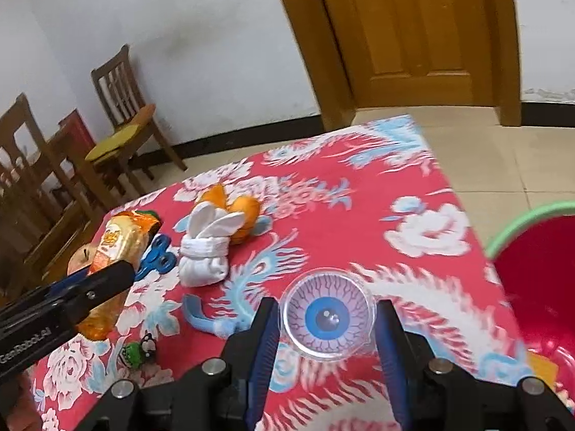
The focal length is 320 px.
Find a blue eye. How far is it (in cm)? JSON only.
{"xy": [326, 309], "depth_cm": 12.1}
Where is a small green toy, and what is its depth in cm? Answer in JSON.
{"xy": [136, 353], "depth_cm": 23.4}
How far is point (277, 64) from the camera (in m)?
1.39
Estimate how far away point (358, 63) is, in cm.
153.1
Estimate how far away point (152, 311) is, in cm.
28.7
